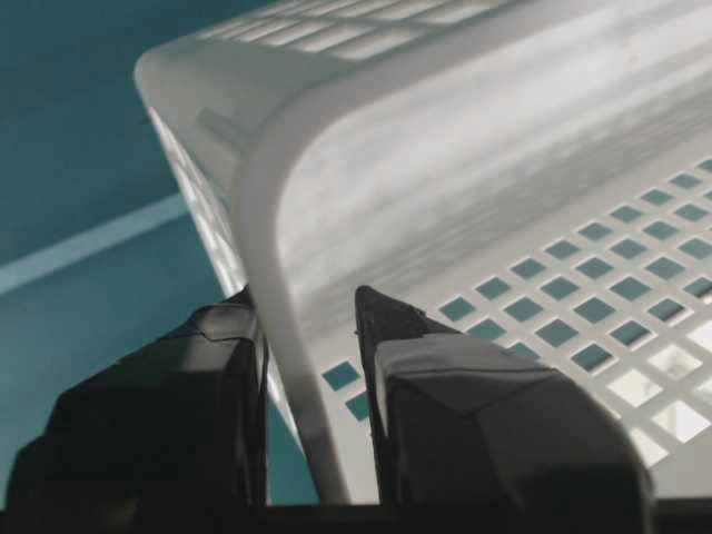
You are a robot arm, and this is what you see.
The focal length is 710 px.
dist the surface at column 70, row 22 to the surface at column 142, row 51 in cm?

Looks like 3.6 centimetres.

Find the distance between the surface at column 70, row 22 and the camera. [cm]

About 33.1 centimetres from the camera.

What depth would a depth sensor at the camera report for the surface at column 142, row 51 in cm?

35.2 centimetres.

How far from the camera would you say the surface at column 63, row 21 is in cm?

Depth: 32.9 centimetres.

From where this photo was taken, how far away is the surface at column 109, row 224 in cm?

Around 37.1 centimetres.

